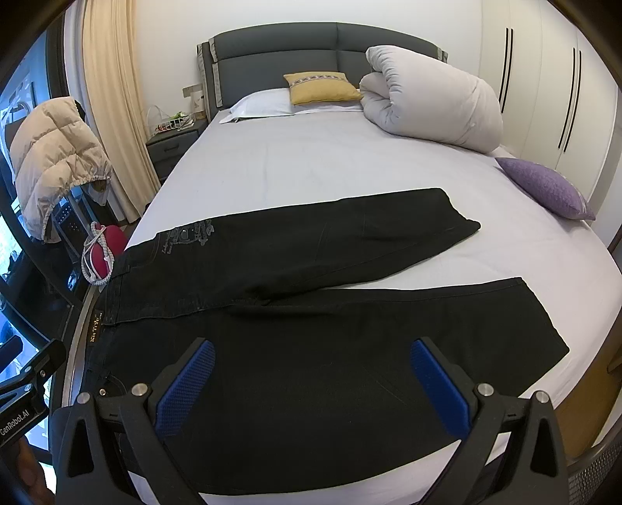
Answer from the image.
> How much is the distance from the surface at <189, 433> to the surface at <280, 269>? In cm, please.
About 25.5 cm.
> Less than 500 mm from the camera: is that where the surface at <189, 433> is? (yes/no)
Yes.
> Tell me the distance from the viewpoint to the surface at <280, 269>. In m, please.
About 0.344 m.
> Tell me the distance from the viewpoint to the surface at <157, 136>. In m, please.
About 1.415 m.
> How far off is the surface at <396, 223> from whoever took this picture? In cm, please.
About 42.5 cm.
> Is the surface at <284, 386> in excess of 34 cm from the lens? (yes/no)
No.
